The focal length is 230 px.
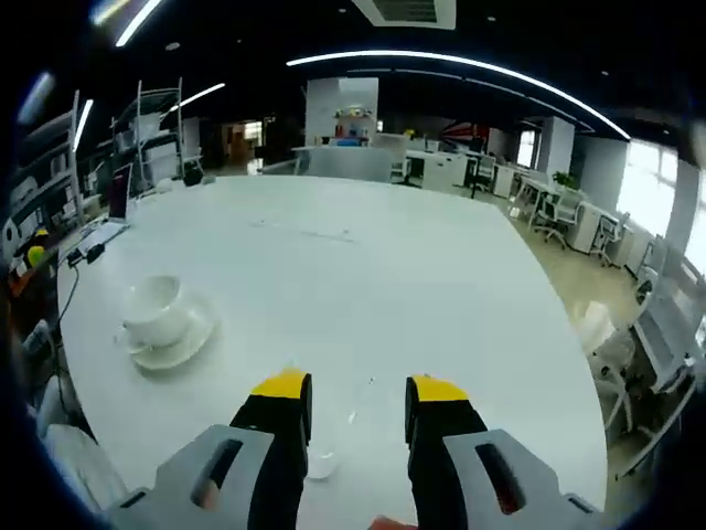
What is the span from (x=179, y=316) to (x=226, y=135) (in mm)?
6480

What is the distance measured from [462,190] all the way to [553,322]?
15.825 ft

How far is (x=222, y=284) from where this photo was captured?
0.346 meters

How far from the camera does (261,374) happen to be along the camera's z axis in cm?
21.9

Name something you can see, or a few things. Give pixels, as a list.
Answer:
- cup (152, 303)

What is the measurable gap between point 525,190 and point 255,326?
16.202 ft

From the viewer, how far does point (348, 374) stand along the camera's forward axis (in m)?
0.231

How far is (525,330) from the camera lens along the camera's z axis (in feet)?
0.915

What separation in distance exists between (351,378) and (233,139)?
6.547m

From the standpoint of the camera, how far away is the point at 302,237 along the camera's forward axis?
49.7cm

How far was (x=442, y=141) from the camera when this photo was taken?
4830 mm

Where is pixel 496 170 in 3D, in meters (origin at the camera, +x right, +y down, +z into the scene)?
(3.209, -2.224, 4.362)

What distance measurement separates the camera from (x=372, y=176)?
109.0cm

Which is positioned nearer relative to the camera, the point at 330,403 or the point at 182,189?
the point at 330,403

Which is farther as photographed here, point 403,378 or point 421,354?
point 421,354

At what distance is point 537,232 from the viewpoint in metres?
2.939

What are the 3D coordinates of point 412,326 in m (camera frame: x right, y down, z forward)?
(0.071, 0.078, 0.295)

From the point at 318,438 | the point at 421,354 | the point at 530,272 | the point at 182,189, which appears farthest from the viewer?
the point at 182,189
